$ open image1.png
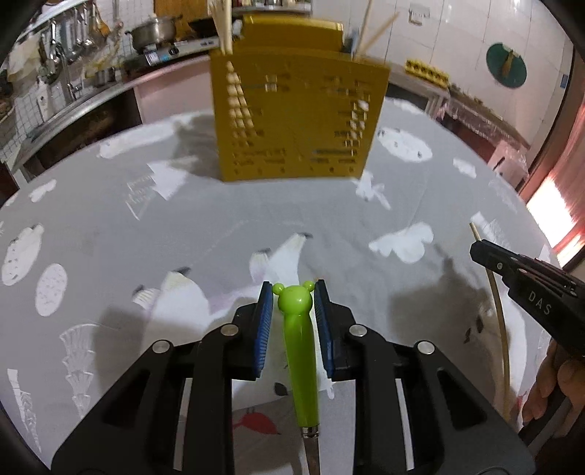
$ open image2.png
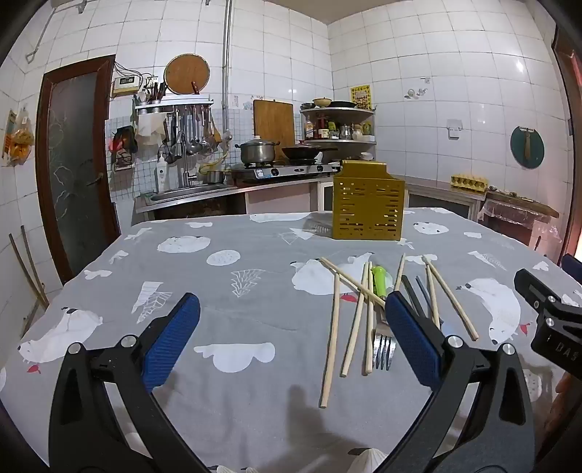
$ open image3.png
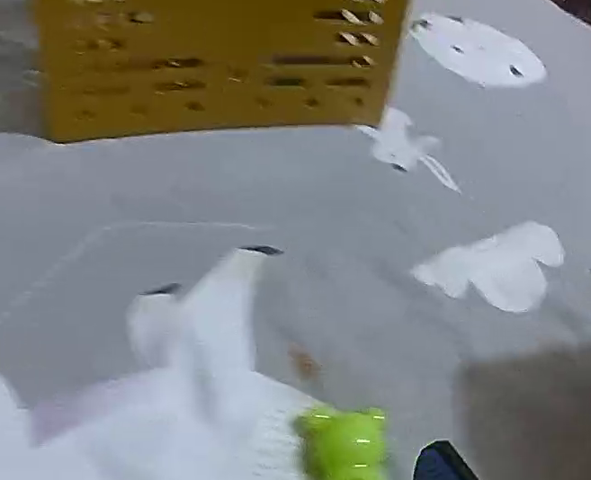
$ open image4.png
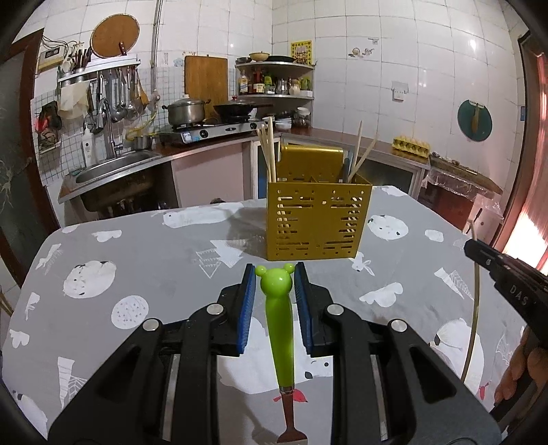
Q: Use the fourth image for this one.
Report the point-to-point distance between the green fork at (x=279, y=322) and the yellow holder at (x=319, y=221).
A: I'd say 21.5 centimeters.
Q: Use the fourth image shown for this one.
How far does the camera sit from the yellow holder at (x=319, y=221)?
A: I'd estimate 30.5 centimeters.
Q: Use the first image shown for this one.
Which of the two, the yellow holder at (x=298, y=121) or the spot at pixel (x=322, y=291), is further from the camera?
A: It would be the yellow holder at (x=298, y=121).
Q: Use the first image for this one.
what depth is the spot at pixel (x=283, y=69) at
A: Close to 14.2 centimeters.
